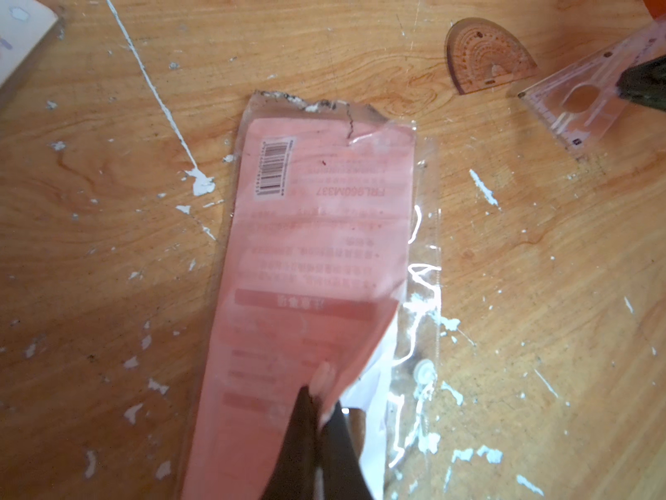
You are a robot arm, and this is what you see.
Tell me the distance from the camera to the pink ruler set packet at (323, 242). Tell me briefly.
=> Around 0.118 m.
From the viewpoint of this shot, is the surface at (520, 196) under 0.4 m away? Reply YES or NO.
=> YES.
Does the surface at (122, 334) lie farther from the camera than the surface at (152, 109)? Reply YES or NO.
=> NO.
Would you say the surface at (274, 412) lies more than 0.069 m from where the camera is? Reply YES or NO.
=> YES.
